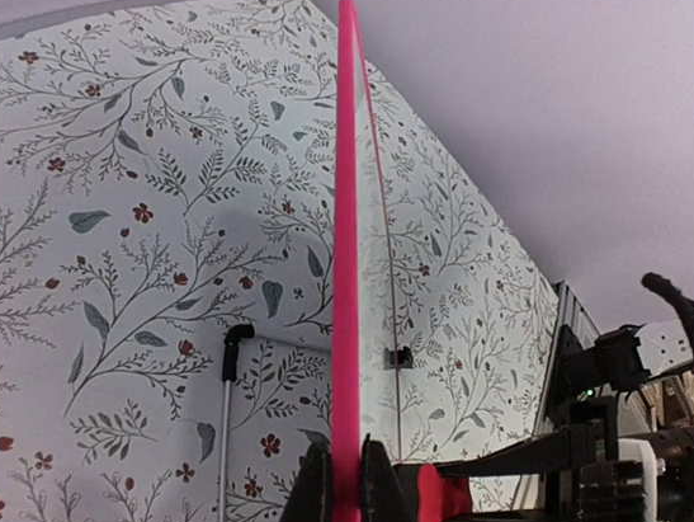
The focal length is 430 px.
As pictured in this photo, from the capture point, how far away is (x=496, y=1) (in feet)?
1.838

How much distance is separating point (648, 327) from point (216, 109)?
58.2 cm

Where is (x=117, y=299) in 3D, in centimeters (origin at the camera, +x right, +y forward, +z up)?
(-15.9, 27.2, -2.8)

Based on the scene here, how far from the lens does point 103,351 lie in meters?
0.251

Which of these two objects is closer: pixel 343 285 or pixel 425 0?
pixel 343 285

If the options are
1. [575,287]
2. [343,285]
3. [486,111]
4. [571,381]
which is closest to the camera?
[343,285]

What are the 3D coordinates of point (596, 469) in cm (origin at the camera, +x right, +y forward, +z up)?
(8.6, 12.1, -7.3)

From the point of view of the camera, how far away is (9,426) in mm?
191

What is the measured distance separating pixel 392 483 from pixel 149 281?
0.875 feet

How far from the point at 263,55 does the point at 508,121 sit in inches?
16.07

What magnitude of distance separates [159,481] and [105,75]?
346mm

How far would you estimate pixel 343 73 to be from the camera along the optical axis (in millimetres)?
149

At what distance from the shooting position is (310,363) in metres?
0.349

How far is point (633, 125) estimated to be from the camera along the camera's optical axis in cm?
55.3

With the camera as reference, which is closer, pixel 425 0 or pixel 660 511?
pixel 660 511

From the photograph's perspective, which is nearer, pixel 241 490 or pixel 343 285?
pixel 343 285

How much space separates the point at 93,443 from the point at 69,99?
10.90 inches

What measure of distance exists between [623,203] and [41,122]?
79.8cm

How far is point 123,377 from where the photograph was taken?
0.252 meters

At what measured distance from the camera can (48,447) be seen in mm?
202

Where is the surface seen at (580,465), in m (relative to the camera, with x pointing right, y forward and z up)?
(0.116, 0.180, -0.104)

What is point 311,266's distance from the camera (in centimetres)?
39.6

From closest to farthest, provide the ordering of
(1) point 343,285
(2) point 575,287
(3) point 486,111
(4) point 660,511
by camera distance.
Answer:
(1) point 343,285, (4) point 660,511, (3) point 486,111, (2) point 575,287
